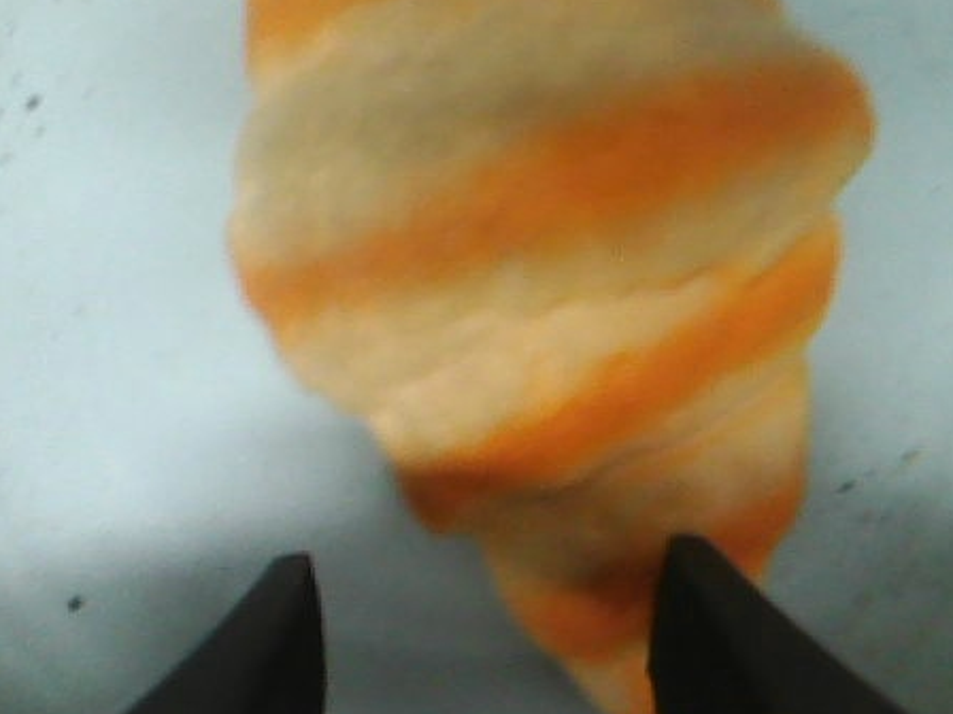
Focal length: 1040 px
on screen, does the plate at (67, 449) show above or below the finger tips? Above
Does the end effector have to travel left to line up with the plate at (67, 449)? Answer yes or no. Yes
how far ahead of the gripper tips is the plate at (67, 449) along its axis 31 millimeters
